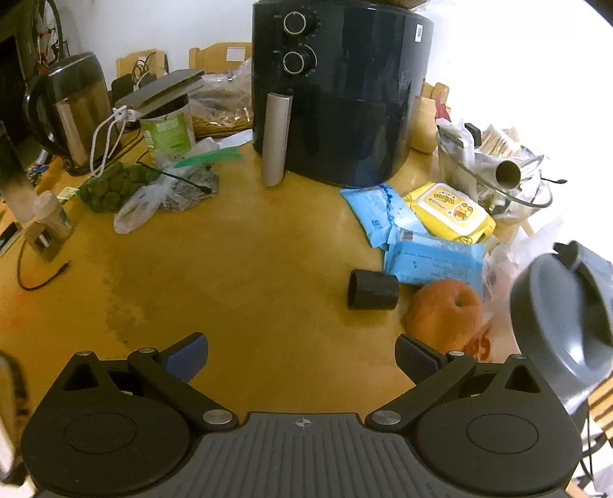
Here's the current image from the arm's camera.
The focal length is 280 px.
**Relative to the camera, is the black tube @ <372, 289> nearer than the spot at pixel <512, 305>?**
Nope

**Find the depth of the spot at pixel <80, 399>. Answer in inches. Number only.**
2.0

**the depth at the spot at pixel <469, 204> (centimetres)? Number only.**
34.6

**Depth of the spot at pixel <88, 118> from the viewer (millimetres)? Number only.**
413

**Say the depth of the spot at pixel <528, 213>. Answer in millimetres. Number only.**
325

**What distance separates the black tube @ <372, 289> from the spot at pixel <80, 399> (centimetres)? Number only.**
25.6

